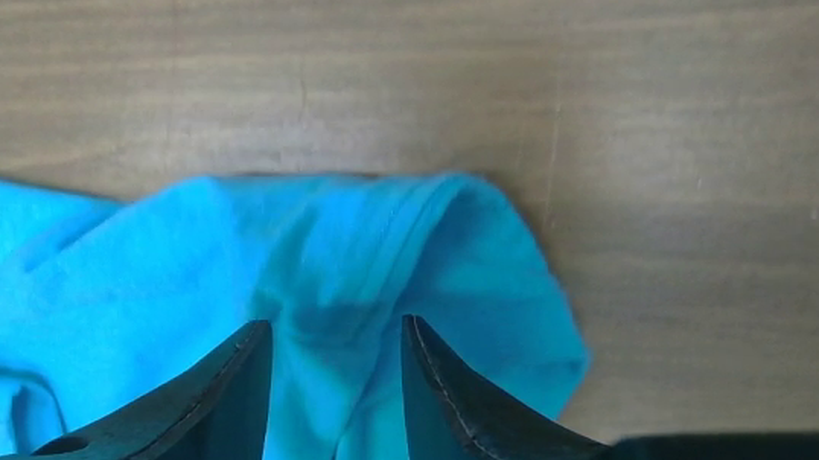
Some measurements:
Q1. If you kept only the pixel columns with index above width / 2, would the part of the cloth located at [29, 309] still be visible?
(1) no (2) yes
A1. 1

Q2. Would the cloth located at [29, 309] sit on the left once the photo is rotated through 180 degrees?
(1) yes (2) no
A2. 2

